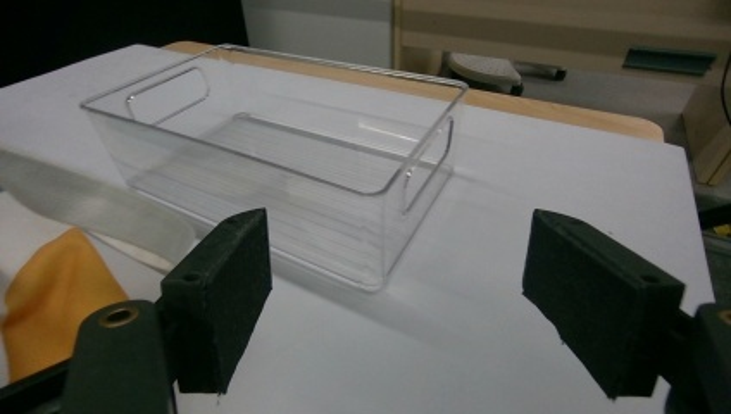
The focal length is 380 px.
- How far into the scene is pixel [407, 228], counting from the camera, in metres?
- Approx. 0.244 m.
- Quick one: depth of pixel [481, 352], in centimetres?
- Approx. 19.7 cm.
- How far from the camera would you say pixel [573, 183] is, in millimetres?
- Approx. 305 mm.
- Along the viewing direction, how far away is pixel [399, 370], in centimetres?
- Approx. 19.2 cm.
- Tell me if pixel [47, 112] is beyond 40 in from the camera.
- No.
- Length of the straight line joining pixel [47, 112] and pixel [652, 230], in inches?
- Approx. 24.8 in.
